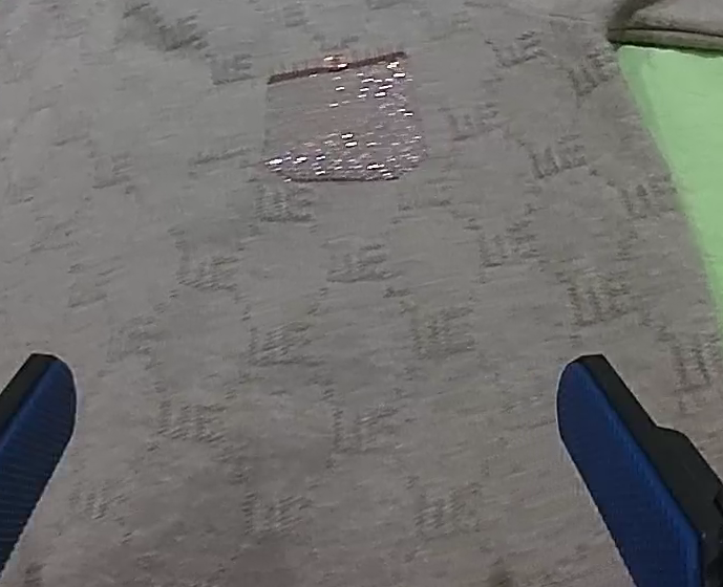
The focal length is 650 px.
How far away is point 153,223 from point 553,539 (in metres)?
0.21

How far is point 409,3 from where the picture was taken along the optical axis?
33.8 centimetres

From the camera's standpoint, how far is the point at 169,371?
250 mm

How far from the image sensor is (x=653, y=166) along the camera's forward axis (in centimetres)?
25.4

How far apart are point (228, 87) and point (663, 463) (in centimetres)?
29.9

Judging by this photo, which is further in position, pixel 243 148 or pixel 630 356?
pixel 243 148

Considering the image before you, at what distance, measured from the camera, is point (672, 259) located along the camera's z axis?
0.767 feet

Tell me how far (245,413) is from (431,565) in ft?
0.29

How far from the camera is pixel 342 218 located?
0.28 m

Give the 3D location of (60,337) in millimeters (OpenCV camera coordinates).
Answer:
(-131, 22, 263)

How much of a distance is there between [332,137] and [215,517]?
18.1 centimetres

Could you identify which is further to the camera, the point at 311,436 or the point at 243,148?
the point at 243,148

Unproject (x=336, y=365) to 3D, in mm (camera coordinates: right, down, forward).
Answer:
(-10, 28, 253)

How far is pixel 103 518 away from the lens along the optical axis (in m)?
0.22

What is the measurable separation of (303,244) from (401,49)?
0.406ft

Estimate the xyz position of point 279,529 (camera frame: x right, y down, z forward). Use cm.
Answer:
(-2.8, 8.5, 22.1)

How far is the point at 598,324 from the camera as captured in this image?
23.3 centimetres

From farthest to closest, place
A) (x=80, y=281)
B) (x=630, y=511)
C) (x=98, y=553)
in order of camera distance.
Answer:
1. (x=80, y=281)
2. (x=98, y=553)
3. (x=630, y=511)

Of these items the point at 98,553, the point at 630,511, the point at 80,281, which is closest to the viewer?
the point at 630,511

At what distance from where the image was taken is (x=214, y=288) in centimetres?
26.9

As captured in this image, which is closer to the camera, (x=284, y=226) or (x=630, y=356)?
(x=630, y=356)

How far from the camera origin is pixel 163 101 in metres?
0.33

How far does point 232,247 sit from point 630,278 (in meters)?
0.17
